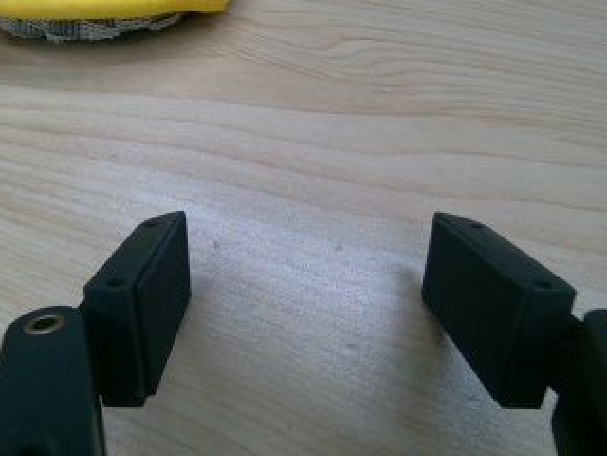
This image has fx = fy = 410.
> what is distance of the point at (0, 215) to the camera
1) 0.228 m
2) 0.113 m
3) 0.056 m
2)
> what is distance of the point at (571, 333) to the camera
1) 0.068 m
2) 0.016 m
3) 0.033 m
1)
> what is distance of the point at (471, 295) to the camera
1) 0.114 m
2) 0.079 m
2)
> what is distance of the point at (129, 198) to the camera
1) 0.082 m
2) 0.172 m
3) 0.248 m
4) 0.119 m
4)
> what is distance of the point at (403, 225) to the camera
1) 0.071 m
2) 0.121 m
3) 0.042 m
2)
